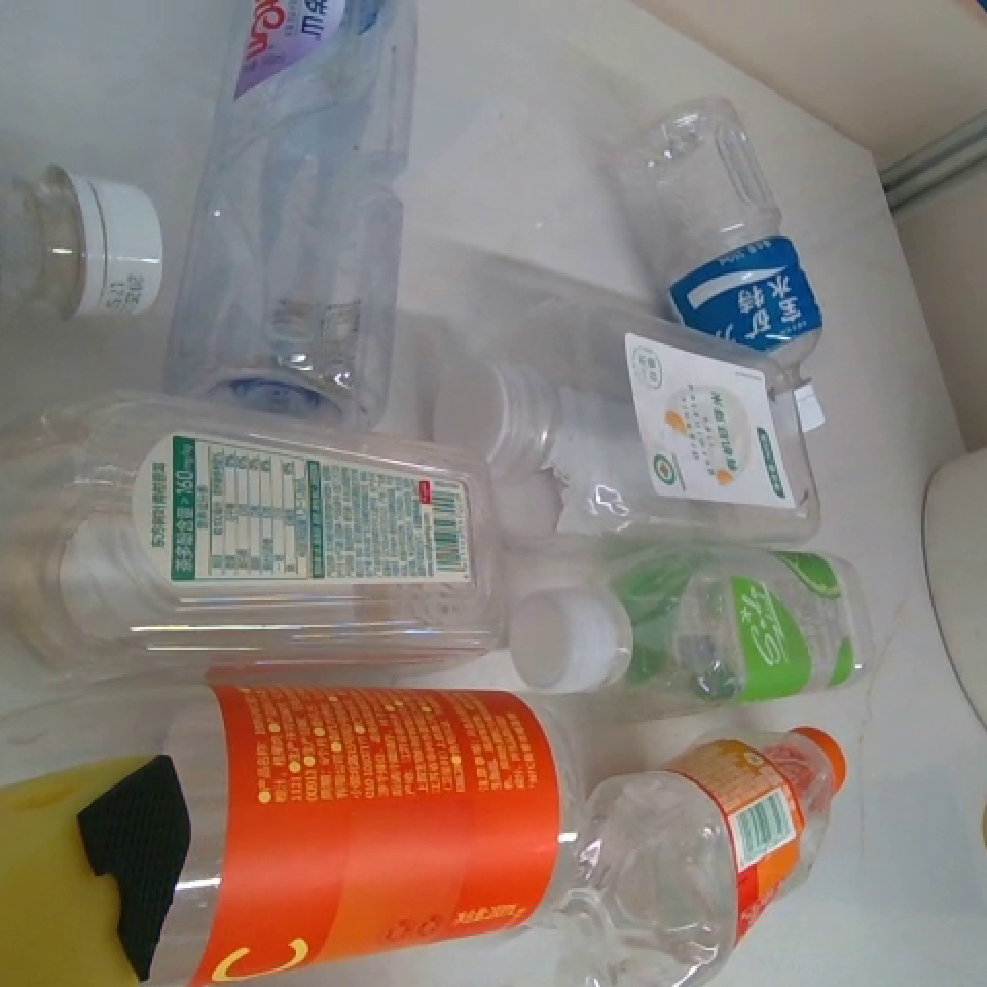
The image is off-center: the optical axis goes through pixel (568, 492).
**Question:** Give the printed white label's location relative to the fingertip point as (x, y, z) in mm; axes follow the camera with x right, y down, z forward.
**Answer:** [-64, -24, 70]

